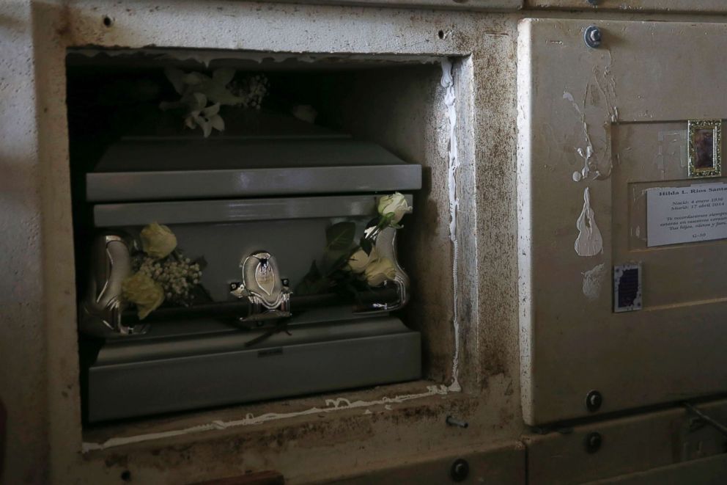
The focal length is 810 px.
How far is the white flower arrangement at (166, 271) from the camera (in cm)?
163.3
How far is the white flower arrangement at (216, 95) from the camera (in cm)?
185.8
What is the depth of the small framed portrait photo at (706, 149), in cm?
189.9
